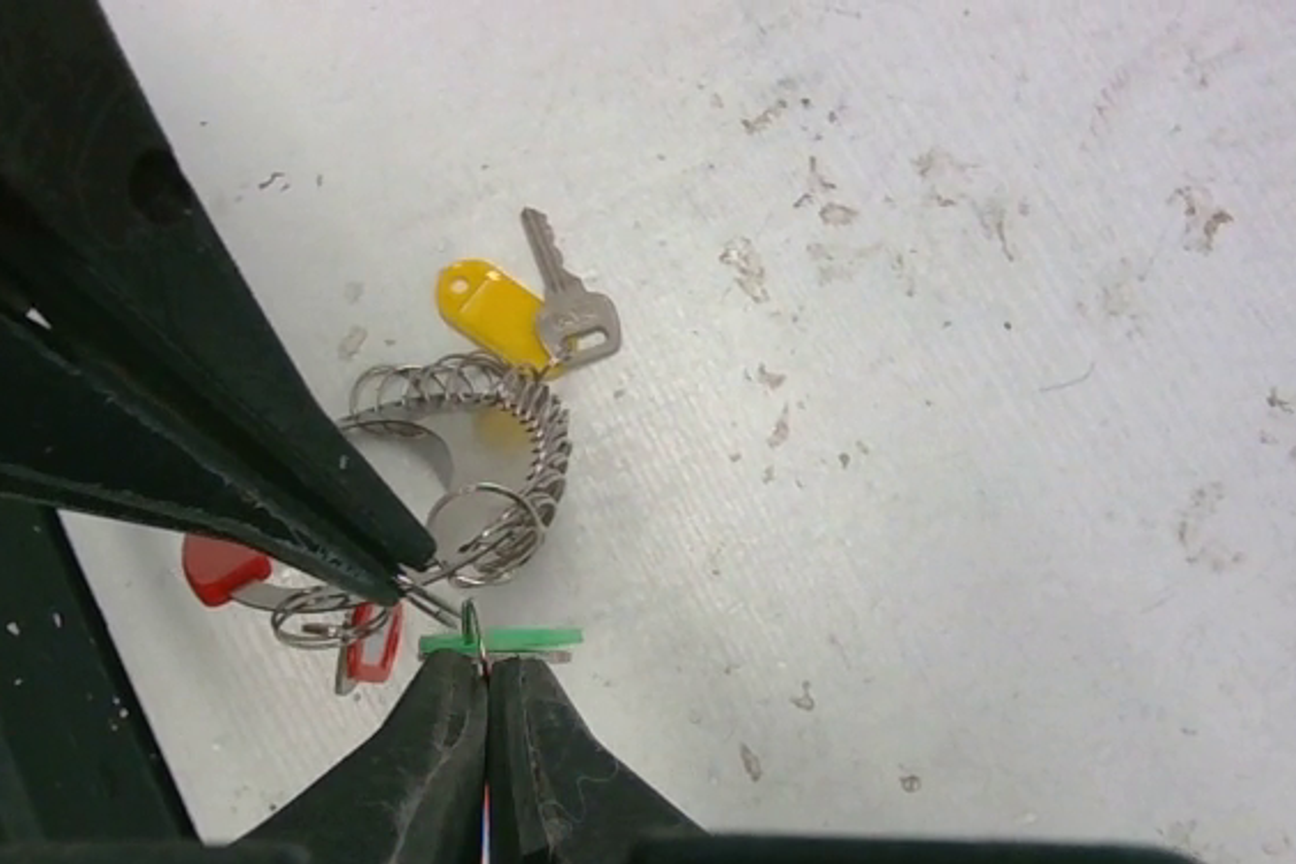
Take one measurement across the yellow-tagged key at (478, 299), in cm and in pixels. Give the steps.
True size ≈ 3.9 cm
Edges: (442, 274), (543, 346)
Size in the image = √((543 − 442)² + (346 − 274)²) = 124 px
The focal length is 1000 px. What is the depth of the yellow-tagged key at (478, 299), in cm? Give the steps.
Distance from the camera = focal length × true size ÷ size in the image = 1000 × 3.9 ÷ 124 = 31.5 cm
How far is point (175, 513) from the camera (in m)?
0.134
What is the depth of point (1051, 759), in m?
0.278
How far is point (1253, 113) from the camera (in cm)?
29.4
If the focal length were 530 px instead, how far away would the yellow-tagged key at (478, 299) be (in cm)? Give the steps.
Distance from the camera = focal length × true size ÷ size in the image = 530 × 3.9 ÷ 124 = 16.7 cm
